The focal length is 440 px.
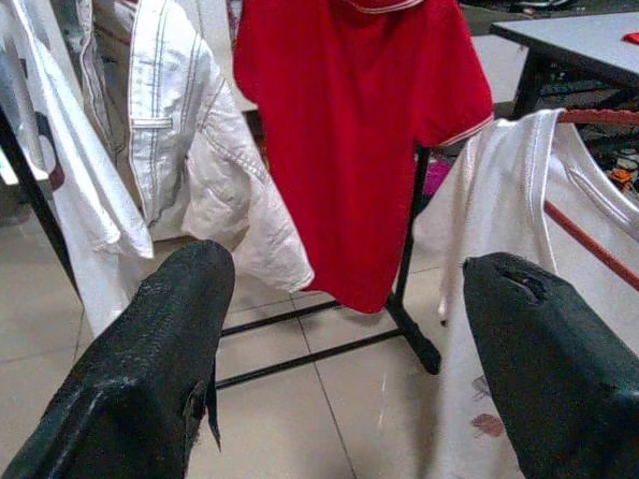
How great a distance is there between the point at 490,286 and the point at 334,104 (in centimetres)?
63.8

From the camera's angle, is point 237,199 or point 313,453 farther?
point 313,453

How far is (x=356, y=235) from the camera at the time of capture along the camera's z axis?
0.806 m

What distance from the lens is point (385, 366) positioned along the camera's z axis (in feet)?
3.250

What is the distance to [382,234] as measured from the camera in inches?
30.97

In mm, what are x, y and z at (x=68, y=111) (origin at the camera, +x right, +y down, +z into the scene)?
(-257, -131, 435)

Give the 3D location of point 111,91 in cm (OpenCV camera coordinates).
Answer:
(-28.6, -20.3, 58.5)

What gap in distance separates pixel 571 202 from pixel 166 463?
36.0 centimetres

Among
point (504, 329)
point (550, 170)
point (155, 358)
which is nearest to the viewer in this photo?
point (155, 358)

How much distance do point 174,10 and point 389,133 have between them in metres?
0.347

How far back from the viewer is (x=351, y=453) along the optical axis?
2.785ft

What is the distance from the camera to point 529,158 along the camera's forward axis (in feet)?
1.099

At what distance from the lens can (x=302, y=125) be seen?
723mm

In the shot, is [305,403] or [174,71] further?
[305,403]

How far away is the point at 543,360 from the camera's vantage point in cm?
7.0

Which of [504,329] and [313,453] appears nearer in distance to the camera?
[504,329]

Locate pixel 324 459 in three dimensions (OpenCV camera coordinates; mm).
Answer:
(10, 426, 838)

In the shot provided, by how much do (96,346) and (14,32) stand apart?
50.8 centimetres

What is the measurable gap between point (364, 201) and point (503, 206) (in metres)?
0.396

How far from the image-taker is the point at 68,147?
43.7cm

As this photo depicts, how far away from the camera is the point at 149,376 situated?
0.059 m

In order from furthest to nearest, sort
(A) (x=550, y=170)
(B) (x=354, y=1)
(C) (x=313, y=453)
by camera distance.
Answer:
(C) (x=313, y=453) > (B) (x=354, y=1) > (A) (x=550, y=170)

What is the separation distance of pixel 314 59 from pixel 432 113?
199 mm
